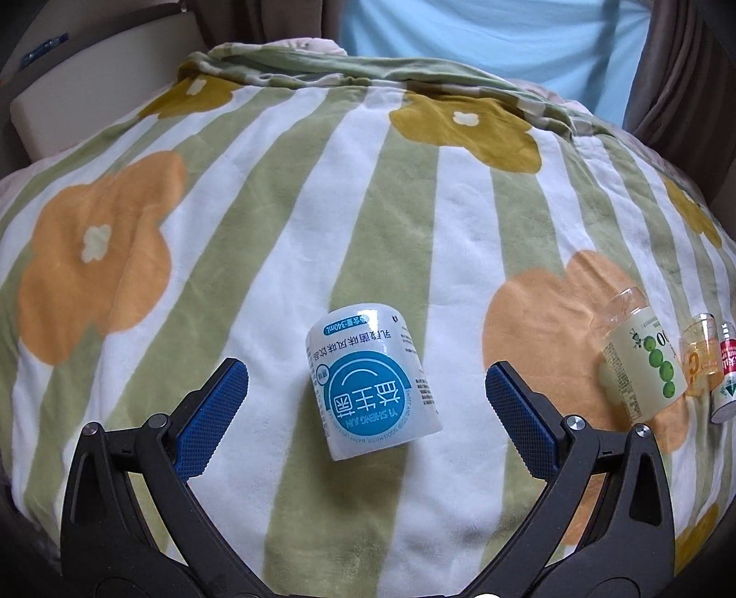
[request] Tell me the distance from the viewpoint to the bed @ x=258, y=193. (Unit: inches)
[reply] That's 11.0in.
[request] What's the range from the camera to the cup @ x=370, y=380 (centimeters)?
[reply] Around 12.5cm.
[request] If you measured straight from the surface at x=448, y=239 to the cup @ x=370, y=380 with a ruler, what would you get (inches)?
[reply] The distance is about 6.7in.
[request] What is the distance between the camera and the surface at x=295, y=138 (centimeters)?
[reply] I'd estimate 33.2cm.
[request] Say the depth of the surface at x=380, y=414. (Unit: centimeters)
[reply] About 11.6cm.
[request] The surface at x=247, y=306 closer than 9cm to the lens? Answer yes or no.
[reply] no
